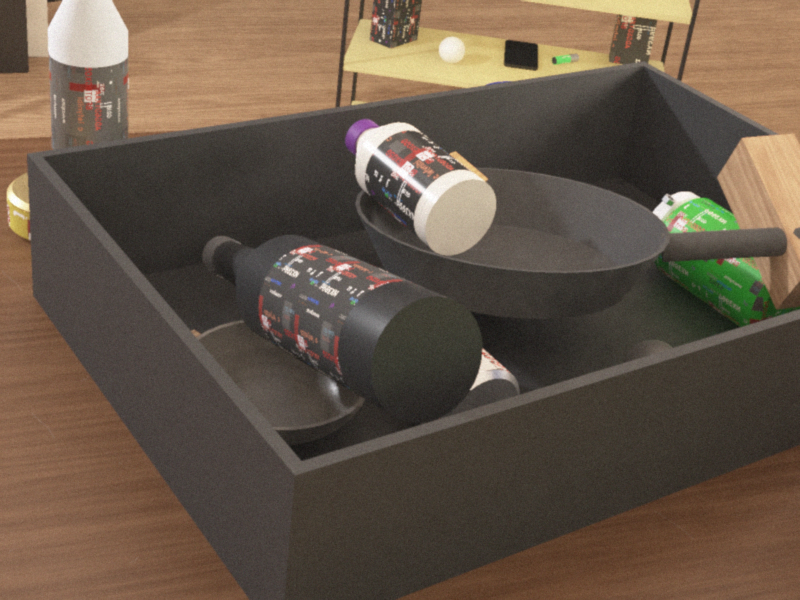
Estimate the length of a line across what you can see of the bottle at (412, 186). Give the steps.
Real size ≈ 6.1 cm
Endpoints: (391, 213), (442, 149)
Apparent size = √((442 − 391)² + (213 − 149)²) = 82 px
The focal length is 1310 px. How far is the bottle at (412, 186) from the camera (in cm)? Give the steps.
Depth = focal length × real size / apparent size = 1310 × 6.1 / 82 = 97.5 cm
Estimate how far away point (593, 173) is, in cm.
127.3
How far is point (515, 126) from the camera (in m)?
1.183
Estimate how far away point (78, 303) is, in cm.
91.1
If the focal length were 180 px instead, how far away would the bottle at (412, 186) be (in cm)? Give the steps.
Depth = focal length × real size / apparent size = 180 × 6.1 / 82 = 13.4 cm
